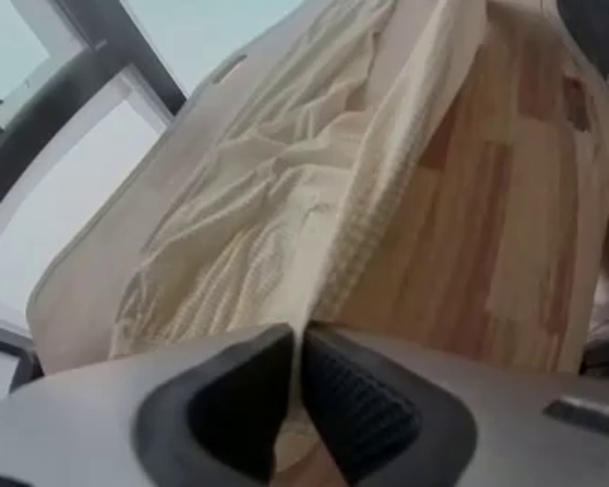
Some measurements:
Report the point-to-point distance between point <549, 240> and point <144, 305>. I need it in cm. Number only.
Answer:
45.4
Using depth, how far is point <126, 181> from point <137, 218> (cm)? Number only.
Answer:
12.5
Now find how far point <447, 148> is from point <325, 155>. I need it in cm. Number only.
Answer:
14.7
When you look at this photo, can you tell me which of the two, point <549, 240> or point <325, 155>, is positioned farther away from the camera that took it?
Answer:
point <325, 155>
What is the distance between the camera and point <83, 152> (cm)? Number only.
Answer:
64.2
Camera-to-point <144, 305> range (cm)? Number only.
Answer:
32.8
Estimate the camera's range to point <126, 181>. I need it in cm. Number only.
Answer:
47.6
